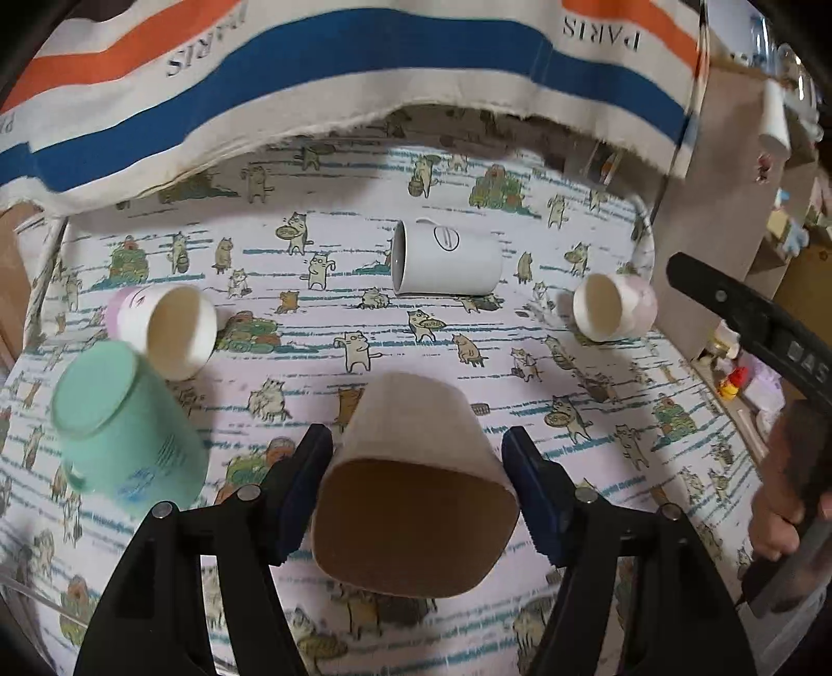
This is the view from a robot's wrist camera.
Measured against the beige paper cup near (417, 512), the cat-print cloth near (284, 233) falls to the left in the image.
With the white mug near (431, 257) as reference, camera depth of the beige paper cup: closer.
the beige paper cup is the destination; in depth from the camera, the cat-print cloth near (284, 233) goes closer
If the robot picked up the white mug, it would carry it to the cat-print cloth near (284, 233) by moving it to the left in the frame.
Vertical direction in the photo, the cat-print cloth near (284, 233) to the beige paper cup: down.
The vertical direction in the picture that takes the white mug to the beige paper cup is down.
